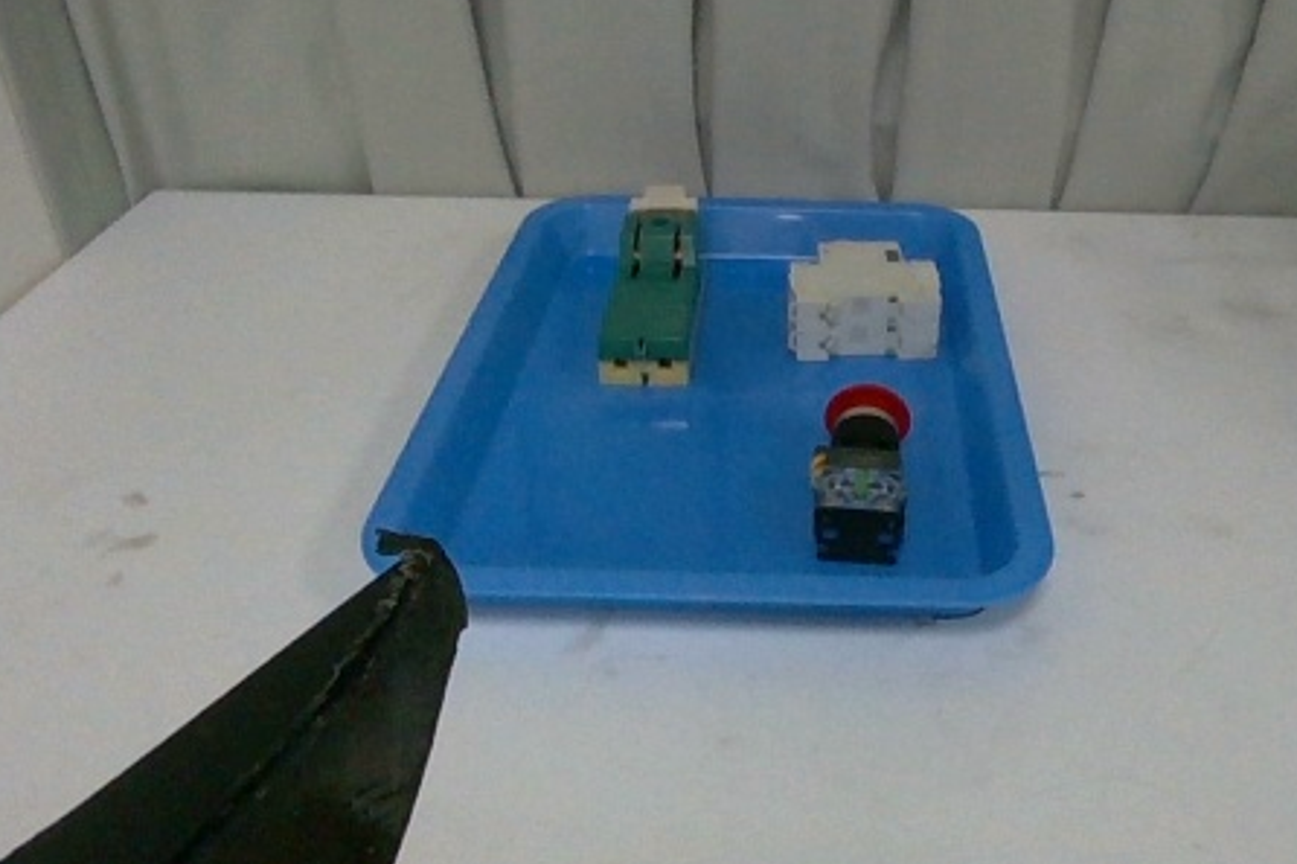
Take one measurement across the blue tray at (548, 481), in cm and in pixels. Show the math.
True size ≈ 26.0 cm
Opposite edges: (435, 395), (1023, 412)
Apparent size = sqrt((1023 - 435)^2 + (412 - 395)^2) = 588 px
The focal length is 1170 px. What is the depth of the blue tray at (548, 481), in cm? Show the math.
Depth = focal length * true size / apparent size = 1170 * 26.0 / 588 = 51.7 cm
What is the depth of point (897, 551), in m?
0.462
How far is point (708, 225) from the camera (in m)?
0.683
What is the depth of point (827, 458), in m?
0.478
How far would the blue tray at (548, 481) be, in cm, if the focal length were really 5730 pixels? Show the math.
Depth = focal length * true size / apparent size = 5730 * 26.0 / 588 = 253.4 cm
